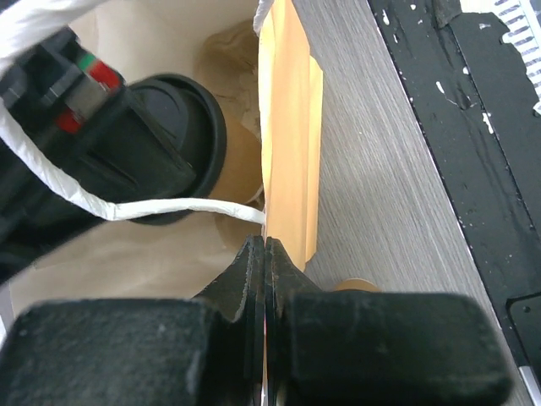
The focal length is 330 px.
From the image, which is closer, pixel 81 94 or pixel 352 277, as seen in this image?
pixel 81 94

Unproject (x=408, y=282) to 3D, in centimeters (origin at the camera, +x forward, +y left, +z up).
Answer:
(36.4, -15.2, -8.6)

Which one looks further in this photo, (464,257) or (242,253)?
(464,257)

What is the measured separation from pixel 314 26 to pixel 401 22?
9.3 centimetres

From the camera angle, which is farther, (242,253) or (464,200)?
(464,200)

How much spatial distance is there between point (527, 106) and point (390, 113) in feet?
0.414

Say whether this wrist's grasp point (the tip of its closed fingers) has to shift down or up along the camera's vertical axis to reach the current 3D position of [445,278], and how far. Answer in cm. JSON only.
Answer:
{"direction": "down", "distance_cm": 6.1}

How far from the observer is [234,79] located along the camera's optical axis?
338mm

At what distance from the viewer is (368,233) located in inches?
14.69

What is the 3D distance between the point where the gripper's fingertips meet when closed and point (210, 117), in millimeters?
83

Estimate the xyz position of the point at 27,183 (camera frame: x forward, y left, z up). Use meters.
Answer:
(0.081, 0.060, 0.005)

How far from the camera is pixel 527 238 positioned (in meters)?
0.328

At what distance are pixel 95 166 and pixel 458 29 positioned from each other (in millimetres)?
372

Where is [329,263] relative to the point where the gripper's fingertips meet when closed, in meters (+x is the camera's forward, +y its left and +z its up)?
(0.239, -0.071, -0.050)

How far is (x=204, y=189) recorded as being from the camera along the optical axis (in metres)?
0.181

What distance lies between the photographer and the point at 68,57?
3.05 inches

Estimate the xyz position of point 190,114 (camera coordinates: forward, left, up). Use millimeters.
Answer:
(175, 43, 48)

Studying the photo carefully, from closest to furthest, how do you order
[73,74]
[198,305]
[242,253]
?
[198,305]
[73,74]
[242,253]

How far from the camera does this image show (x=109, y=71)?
85 millimetres

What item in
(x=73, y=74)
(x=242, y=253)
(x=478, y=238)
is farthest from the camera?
(x=478, y=238)

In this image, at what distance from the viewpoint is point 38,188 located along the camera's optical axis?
0.085 meters

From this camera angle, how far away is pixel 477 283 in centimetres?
34.5

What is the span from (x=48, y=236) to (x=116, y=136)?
3.9 cm

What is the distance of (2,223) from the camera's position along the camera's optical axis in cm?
8.3

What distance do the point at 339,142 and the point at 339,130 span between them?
0.52 inches

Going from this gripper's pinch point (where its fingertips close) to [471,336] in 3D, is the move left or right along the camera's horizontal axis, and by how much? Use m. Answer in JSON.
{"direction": "right", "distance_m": 0.023}

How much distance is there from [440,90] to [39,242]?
14.52 inches
